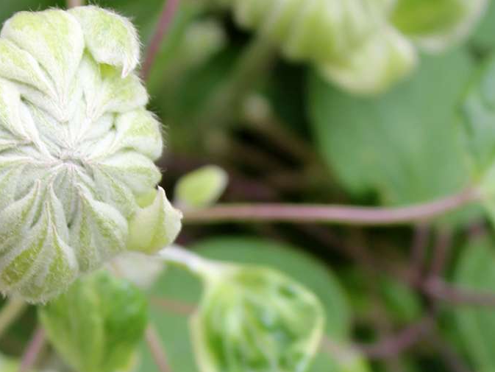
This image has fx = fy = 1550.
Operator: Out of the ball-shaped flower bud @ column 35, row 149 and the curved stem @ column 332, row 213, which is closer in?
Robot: the ball-shaped flower bud
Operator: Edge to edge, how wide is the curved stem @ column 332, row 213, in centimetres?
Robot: around 0.3 cm
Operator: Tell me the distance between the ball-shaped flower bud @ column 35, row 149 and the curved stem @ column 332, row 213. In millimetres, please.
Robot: around 70 mm
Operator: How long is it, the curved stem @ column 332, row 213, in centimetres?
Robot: around 4.7 cm
